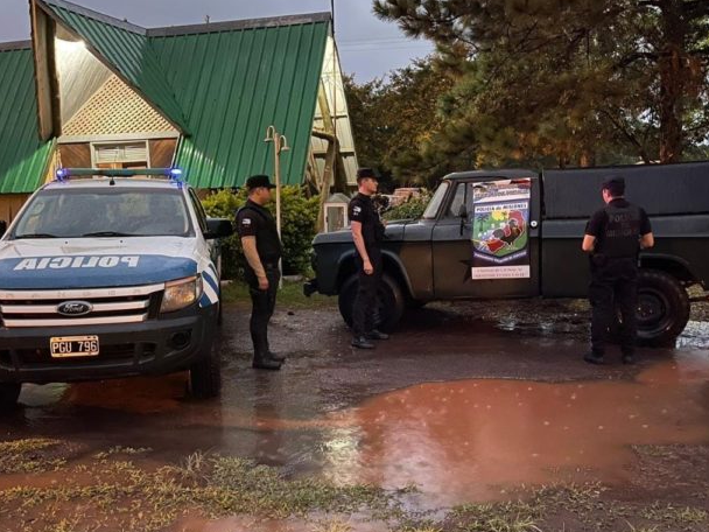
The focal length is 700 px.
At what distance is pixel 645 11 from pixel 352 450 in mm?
9194

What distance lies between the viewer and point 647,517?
3.40 m

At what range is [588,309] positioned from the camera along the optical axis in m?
9.23

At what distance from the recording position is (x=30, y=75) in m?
17.8

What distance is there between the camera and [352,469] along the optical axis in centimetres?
410

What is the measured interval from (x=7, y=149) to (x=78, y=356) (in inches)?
540

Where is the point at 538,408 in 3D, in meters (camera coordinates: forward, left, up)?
(5.17, -1.37, -1.06)

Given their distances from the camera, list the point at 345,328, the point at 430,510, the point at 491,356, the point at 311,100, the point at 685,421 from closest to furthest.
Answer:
1. the point at 430,510
2. the point at 685,421
3. the point at 491,356
4. the point at 345,328
5. the point at 311,100

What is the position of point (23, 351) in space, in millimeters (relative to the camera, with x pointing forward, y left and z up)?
(4617, 2162, -561)

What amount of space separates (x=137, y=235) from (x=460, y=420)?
2985 mm

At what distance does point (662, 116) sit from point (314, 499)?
9.22 metres

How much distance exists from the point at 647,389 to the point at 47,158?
14169 mm

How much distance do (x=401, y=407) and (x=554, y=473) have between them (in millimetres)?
1533

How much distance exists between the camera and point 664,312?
701 cm

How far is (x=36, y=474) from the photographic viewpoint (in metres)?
4.08

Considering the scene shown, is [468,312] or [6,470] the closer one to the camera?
[6,470]

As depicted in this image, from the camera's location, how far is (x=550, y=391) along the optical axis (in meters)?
5.61

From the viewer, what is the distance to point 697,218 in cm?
689

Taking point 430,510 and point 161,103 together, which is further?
point 161,103

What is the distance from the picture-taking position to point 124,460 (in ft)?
14.1

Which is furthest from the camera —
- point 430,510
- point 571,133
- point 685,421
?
point 571,133

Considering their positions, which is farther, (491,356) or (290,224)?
(290,224)

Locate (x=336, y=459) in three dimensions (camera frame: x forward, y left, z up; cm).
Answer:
(427, 11, -118)
